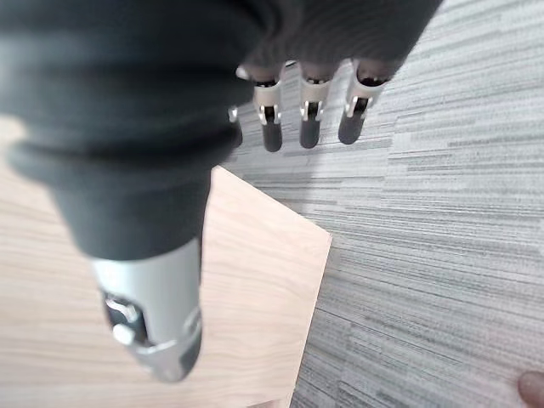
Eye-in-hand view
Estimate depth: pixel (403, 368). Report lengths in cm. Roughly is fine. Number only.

54

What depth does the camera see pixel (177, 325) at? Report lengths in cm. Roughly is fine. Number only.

10

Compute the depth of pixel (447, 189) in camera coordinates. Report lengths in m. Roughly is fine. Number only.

0.61

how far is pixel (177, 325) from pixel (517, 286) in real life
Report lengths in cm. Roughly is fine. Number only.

63

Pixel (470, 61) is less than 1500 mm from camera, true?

yes

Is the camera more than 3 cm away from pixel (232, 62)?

yes

